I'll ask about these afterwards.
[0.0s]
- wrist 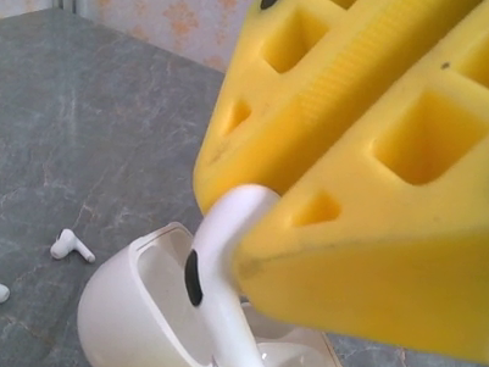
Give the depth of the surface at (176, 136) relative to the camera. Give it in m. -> 0.536 m
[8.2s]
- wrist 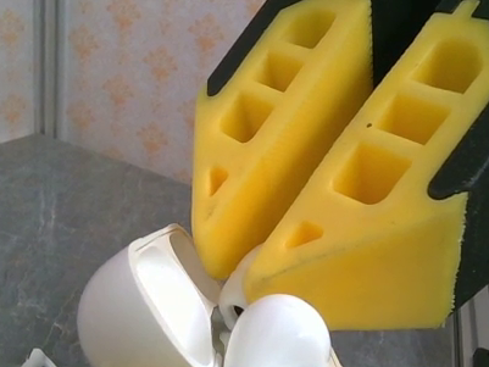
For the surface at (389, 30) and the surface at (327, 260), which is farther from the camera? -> the surface at (389, 30)
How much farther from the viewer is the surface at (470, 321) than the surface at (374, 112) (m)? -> 0.473 m
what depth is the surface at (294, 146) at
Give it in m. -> 0.099 m
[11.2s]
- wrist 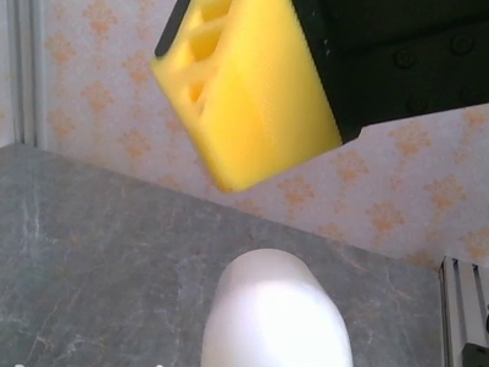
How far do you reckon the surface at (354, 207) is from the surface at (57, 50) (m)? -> 0.538 m
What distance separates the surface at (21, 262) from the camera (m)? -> 0.521 m
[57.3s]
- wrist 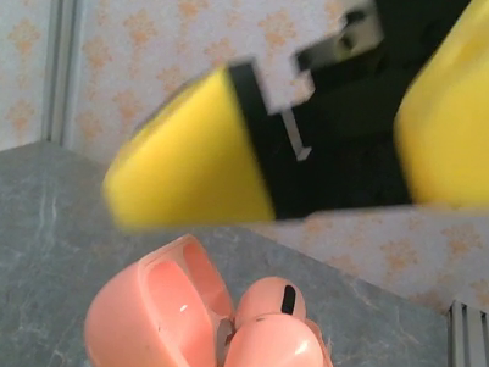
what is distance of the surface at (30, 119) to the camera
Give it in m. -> 0.832 m
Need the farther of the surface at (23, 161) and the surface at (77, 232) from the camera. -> the surface at (23, 161)
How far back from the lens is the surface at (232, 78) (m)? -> 0.167 m
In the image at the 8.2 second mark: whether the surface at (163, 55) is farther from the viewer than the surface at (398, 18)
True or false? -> true
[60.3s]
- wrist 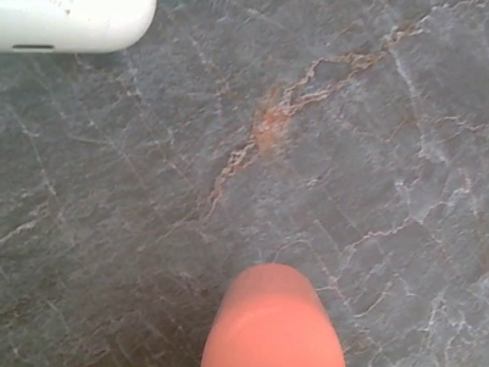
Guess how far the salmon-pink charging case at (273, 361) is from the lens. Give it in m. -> 0.060 m
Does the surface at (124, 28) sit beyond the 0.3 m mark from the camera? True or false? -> false
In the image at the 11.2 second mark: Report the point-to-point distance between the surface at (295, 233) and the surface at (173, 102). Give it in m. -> 0.606 m
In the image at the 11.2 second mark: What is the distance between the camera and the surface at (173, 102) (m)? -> 0.098 m
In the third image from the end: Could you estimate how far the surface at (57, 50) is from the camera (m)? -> 0.812 m
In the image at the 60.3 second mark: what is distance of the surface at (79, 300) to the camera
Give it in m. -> 0.111 m
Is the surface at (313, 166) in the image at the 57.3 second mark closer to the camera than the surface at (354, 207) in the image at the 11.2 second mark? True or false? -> true
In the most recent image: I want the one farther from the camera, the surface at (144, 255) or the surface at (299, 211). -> the surface at (299, 211)
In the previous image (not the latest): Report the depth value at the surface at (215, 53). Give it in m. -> 0.733 m
